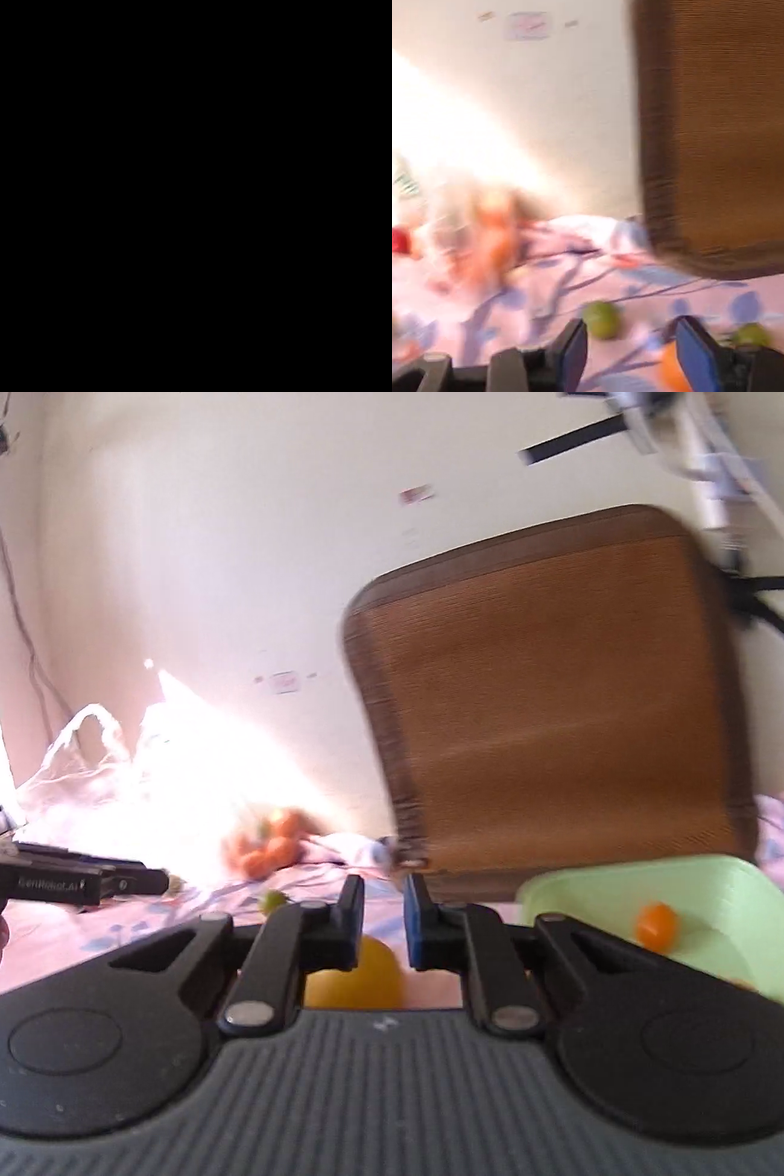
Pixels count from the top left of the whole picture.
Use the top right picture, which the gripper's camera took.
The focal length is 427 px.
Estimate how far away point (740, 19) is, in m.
0.365
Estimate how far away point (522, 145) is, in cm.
39.1
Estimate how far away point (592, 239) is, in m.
0.415
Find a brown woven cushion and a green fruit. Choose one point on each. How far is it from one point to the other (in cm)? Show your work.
Brown woven cushion: pixel (777, 106), depth ≈ 41.8 cm
Green fruit: pixel (602, 319), depth ≈ 29.6 cm
Difference in the image plane ≈ 25.8 cm
Depth difference = 41.8 − 29.6 = 12.2 cm
Total distance = √(difference in the image plane² + depth difference²) = √(25.8² + 12.2²) = 28.5 cm
